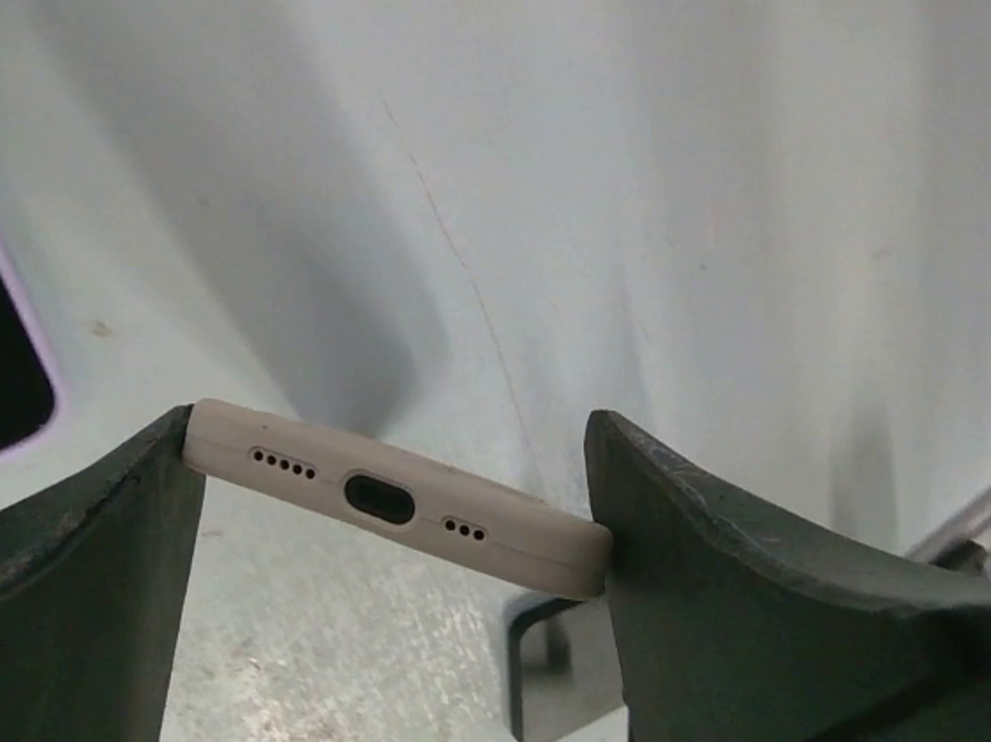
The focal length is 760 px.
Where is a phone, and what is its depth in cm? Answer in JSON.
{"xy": [346, 476], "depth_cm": 11.6}
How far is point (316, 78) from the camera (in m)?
0.227
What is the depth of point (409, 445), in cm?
27.4
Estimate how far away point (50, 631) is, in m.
0.078
